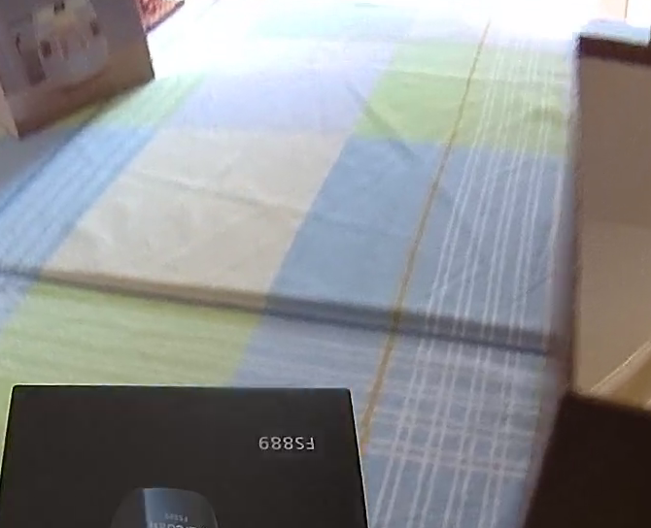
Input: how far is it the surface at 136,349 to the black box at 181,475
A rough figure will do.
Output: about 24 centimeters
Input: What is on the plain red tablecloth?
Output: The tablecloth isn't plain red; it's a blue, green and cream patchwork, with boxes on it.
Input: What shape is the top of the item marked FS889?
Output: The visible part of its top looks rectangular.
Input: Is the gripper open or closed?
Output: The gripper's fingers aren't visible, so I can't tell.
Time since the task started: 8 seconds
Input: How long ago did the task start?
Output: 8 seconds ago
